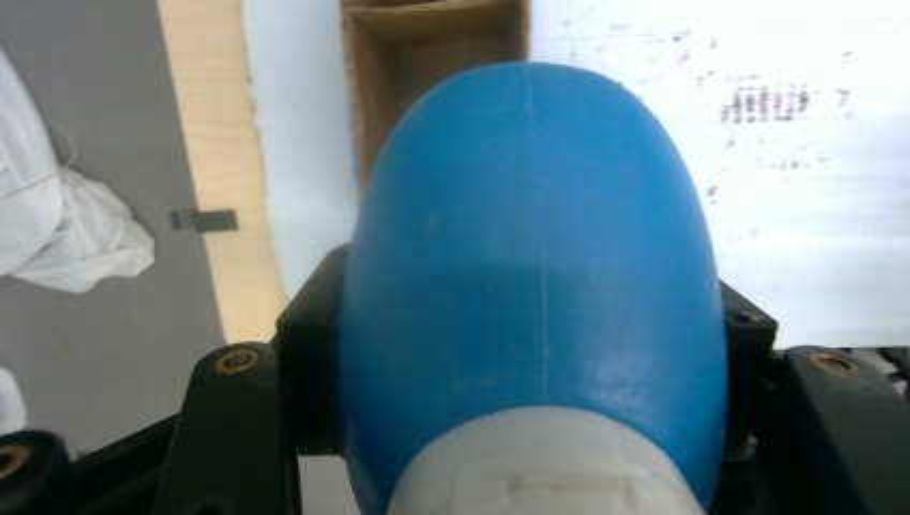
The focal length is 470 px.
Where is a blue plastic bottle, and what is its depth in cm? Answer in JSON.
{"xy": [533, 295], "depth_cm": 6.4}
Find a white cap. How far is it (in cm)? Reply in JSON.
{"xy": [544, 460], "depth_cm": 5.2}
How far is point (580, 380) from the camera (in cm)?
6.1
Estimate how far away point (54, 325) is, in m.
1.240
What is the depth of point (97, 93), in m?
1.073
